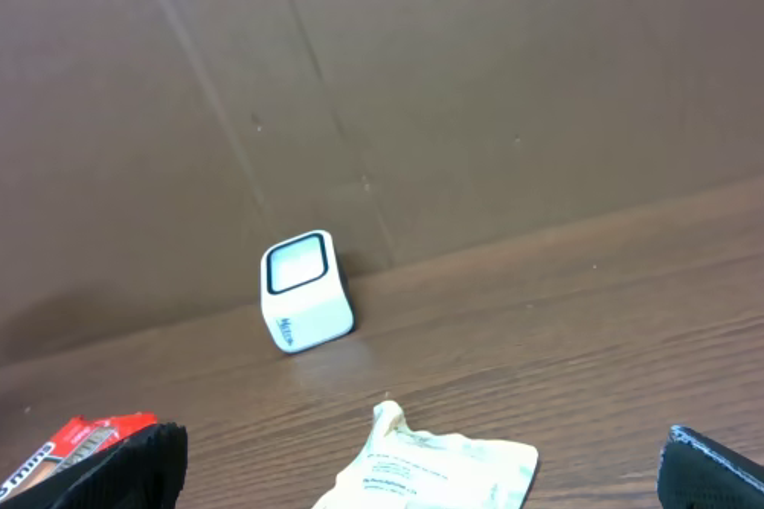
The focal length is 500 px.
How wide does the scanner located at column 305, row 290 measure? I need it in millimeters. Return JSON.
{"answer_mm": 93}
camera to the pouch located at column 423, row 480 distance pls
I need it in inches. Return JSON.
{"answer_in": 11.5}
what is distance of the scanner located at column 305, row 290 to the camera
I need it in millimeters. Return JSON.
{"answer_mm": 523}
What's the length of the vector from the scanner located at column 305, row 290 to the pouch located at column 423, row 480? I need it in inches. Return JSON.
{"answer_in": 11.1}
